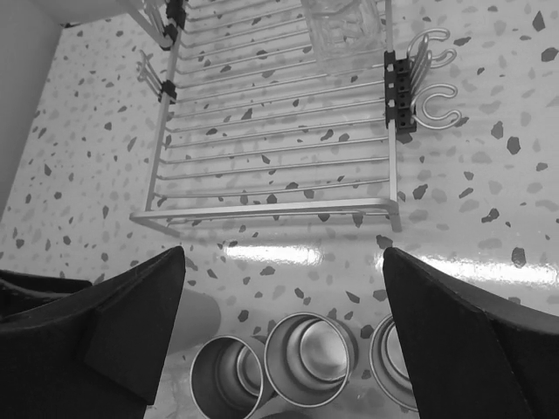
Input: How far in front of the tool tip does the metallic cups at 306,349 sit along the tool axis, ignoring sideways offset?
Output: 4.5 cm
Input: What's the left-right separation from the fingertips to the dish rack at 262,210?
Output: Left 2.2 cm
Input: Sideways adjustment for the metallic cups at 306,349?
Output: Right 2.3 cm
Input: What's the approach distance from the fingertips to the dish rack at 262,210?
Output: 13.6 cm
